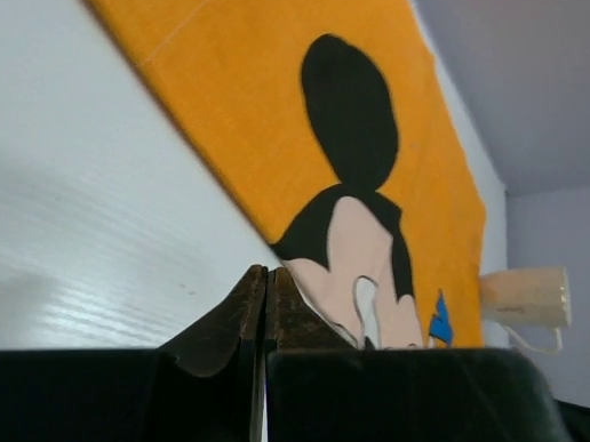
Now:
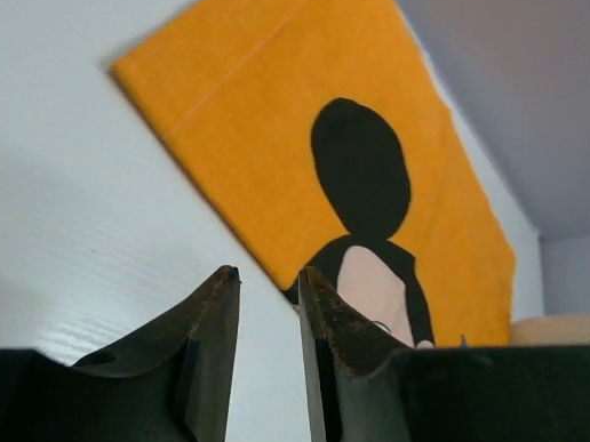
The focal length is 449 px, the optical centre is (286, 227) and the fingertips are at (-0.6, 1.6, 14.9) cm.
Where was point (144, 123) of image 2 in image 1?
[114, 46]
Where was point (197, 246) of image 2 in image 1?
[179, 194]
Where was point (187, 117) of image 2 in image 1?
[164, 42]
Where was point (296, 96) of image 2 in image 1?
[284, 28]
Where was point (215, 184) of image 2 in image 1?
[198, 123]
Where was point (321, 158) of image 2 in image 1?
[312, 99]
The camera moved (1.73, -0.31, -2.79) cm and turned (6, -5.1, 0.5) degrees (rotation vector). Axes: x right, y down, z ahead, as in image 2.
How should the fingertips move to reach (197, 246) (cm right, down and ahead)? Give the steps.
Same point in image 1: (179, 194)
Lens distortion: small
Without the rotation = (179, 194) rotated by (-6, 5.1, -0.5) degrees = (221, 242)
Shift in x = 221 - 197 = 24 px
Pixels from centre = 221 - 286 = -65 px
Depth = (focal length × move right - pixels from centre × move ahead) / shift = (449 × 1.73 - (-65) × (-2.79)) / 24 = (776.77 - 181.35) / 24 = 595.42 / 24 = 24.8 cm
Right of the camera = (x - centre x) × depth / focal length = (197 - 286) × 24.8 / 449 = -4.9 cm
Down from the camera = (y - centre y) × depth / focal length = (246 - 227) × 24.8 / 449 = 1.0 cm
Offset = (right, down, depth) - fingertips = (-4.9, 1.0, 24.8) - (-0.6, 1.6, 14.9) = (-4.3, -0.6, 9.9) cm
Would closing now pinch that exact spot? no
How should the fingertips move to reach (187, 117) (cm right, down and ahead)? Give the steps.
Same point in image 1: (164, 42)
Lens distortion: small
Without the rotation = (164, 42) rotated by (-6, 5.1, -0.5) degrees = (208, 99)
Shift in x = 208 - 187 = 21 px
Pixels from centre = 208 - 286 = -78 px
Depth = (focal length × move right - pixels from centre × move ahead) / shift = (449 × 1.73 - (-78) × (-2.79)) / 21 = (776.77 - 217.62) / 21 = 559.15 / 21 = 26.6 cm
Right of the camera = (x - centre x) × depth / focal length = (187 - 286) × 26.6 / 449 = -5.9 cm
Down from the camera = (y - centre y) × depth / focal length = (117 - 227) × 26.6 / 449 = -6.5 cm
Offset = (right, down, depth) - fingertips = (-5.9, -6.5, 26.6) - (-0.6, 1.6, 14.9) = (-5.3, -8.1, 11.7) cm
Would closing now pinch that exact spot? no
